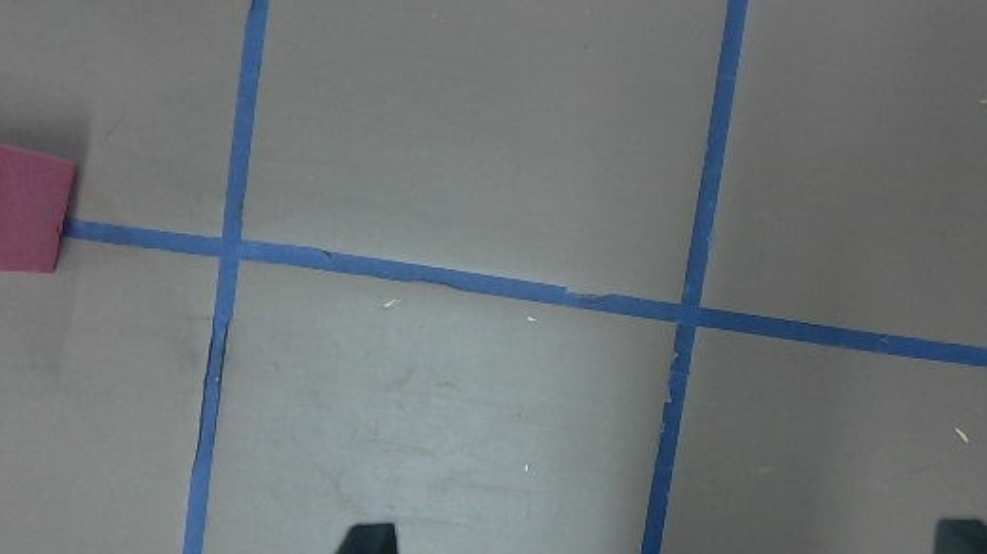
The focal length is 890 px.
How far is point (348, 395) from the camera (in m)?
0.463
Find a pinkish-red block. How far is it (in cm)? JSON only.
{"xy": [21, 184], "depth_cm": 42.3}
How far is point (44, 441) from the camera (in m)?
0.469
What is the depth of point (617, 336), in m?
0.456
